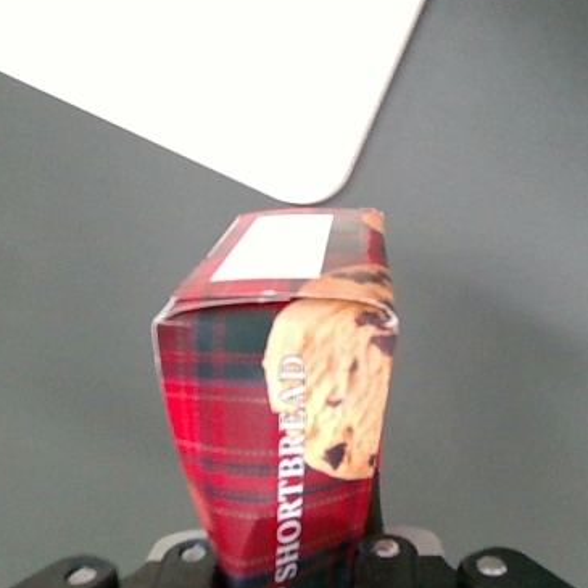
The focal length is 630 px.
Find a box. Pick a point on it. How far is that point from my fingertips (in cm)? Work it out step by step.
Where the fingertips would meet: pixel (299, 493), depth ≈ 16.3 cm
Box: pixel (274, 340), depth ≈ 8.3 cm
Forward = object depth − fingertip depth = 8.3 − 16.3 = -8.0 cm
Right of the fingertips ≈ 0.3 cm
Down from the fingertips ≈ -4.6 cm
Straight-line distance = √(forward² + right² + down²) = √((-8.0)² + 0.3² + (-4.6)²) = 9.2 cm
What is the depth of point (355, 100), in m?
0.399
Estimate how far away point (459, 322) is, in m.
0.431
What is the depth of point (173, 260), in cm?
44.2
